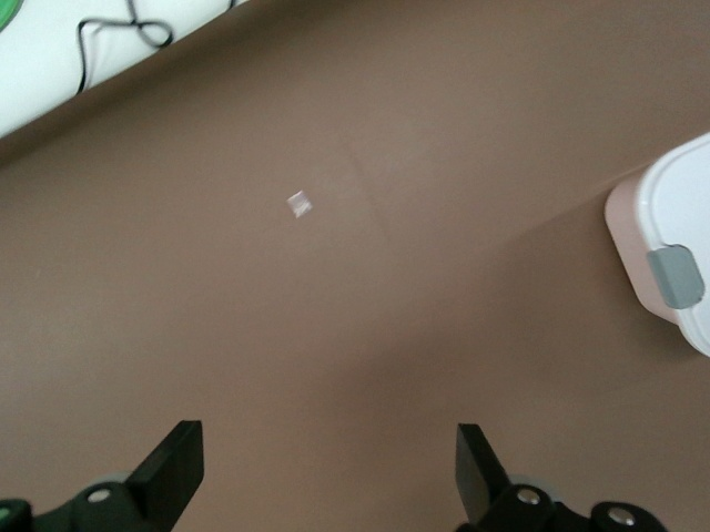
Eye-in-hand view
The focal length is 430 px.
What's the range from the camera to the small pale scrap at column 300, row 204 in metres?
The small pale scrap at column 300, row 204 sits about 0.602 meters away.

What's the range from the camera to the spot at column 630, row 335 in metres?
The spot at column 630, row 335 sits about 0.581 meters away.

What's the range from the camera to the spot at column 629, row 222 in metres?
The spot at column 629, row 222 sits about 0.473 meters away.

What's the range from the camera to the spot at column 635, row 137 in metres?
The spot at column 635, row 137 sits about 0.554 meters away.

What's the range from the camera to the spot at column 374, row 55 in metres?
The spot at column 374, row 55 sits about 0.572 meters away.

